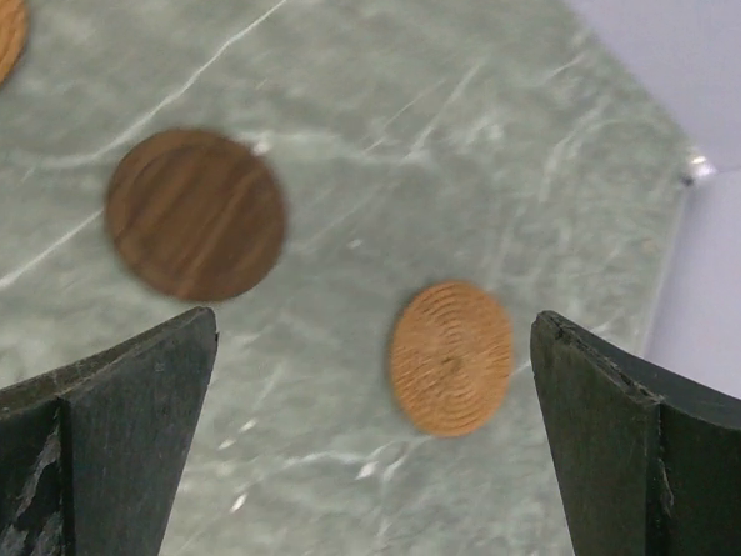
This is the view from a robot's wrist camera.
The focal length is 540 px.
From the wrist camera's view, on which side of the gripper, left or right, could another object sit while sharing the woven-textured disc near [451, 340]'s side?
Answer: right
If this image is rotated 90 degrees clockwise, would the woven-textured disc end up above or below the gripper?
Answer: below
